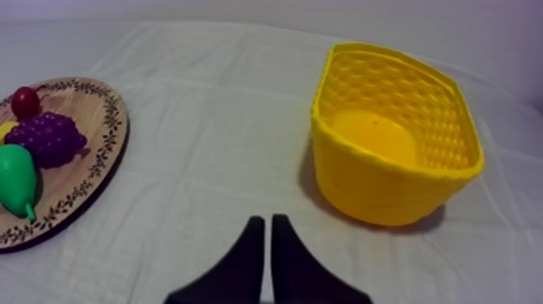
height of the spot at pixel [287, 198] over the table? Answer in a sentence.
It's 0.0 centimeters up.
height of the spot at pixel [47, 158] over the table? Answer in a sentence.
It's 1.8 centimeters up.
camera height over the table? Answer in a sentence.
It's 26.3 centimeters up.
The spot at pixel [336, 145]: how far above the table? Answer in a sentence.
It's 9.5 centimeters up.
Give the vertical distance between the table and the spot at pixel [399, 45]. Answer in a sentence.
It's 2.2 centimeters up.
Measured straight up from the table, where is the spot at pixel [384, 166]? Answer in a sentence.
It's 9.8 centimeters up.
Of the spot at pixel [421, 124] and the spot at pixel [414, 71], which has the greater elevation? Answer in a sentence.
The spot at pixel [414, 71] is higher.
